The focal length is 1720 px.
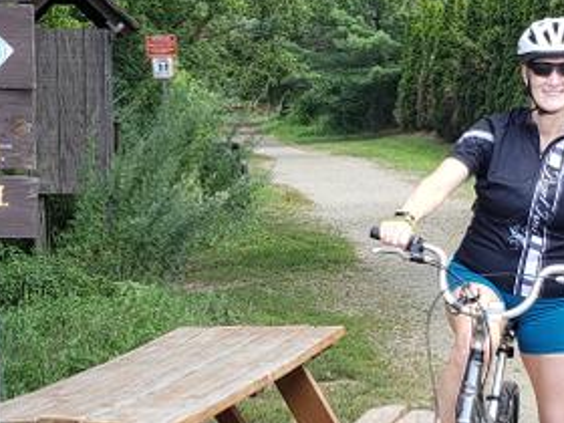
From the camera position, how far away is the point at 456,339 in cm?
501

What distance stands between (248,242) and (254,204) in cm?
270

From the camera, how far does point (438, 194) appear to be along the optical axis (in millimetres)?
5050

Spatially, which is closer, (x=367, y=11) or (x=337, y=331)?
(x=337, y=331)

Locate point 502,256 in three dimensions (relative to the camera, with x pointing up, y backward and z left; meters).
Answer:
(-0.14, -5.10, -0.66)

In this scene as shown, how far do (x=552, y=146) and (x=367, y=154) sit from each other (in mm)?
34755

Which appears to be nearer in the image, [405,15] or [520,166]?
[520,166]

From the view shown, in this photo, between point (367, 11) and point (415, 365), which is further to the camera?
point (367, 11)

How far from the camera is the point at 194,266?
52.1 ft

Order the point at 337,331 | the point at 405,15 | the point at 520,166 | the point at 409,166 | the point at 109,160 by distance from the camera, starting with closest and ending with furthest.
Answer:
the point at 520,166 → the point at 337,331 → the point at 109,160 → the point at 409,166 → the point at 405,15

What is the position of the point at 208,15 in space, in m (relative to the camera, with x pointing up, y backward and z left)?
(2.86, -25.15, 1.07)

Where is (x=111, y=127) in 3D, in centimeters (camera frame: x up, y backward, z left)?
(65, -1342, 133)

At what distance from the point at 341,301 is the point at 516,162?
341 inches

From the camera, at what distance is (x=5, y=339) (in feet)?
31.7

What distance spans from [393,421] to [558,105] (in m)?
2.11

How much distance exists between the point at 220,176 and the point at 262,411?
6.41 metres

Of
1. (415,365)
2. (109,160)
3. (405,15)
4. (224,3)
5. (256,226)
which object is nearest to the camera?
(415,365)

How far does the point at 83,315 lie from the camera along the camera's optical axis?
33.4ft

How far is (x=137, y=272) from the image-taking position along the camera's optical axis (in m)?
12.4

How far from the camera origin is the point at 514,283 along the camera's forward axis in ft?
16.6

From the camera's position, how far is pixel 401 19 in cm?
5059

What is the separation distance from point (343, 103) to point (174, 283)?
40.2m

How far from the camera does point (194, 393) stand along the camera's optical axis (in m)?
5.66
